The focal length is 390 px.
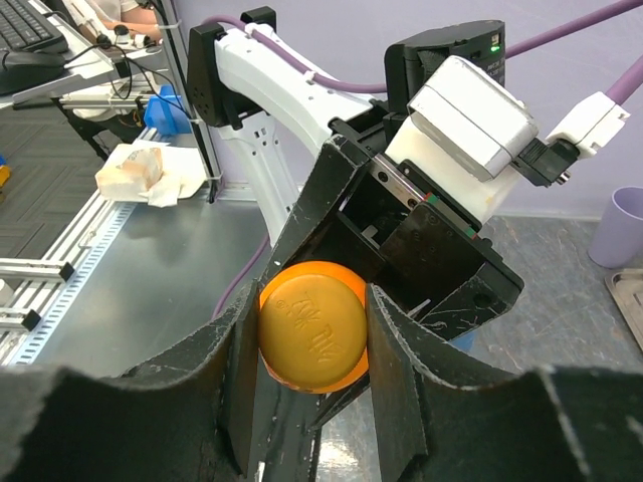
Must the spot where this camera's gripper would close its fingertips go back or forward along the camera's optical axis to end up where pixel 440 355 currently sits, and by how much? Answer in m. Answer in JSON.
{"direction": "back", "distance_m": 0.065}

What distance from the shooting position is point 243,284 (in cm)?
70.7

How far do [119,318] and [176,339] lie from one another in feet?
0.393

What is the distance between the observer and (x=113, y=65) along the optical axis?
50.8 centimetres

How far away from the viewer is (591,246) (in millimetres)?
703

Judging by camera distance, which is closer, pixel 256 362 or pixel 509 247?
pixel 256 362

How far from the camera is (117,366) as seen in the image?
60.9 cm

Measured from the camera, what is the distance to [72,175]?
2.337m

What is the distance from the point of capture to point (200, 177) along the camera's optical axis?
0.889 m

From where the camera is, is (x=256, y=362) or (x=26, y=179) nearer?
(x=256, y=362)

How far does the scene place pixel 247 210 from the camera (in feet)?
2.768

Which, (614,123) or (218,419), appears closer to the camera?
(218,419)

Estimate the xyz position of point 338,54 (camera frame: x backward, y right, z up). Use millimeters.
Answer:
(-673, 32, 322)

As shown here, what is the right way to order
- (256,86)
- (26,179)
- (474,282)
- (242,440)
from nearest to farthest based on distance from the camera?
(242,440)
(474,282)
(256,86)
(26,179)

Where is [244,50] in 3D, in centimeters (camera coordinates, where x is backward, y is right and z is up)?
(-37.4, -7.2, 18.3)

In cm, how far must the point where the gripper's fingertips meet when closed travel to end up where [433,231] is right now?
6.8

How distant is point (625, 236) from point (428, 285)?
626 mm

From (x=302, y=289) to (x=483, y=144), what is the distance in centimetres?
8.2

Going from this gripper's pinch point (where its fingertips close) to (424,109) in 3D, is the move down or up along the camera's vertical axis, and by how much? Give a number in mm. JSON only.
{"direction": "up", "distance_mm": 72}

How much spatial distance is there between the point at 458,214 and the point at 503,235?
64.3 cm

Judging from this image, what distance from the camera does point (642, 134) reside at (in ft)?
2.324

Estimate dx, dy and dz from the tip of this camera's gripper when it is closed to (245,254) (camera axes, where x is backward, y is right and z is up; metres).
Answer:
(-0.609, -0.141, -0.004)

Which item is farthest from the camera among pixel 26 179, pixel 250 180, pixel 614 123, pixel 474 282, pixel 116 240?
pixel 26 179

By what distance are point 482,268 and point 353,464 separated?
0.428m

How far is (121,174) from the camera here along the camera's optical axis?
820 mm

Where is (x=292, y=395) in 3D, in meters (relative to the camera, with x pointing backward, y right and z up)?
(-0.564, -0.039, -0.221)
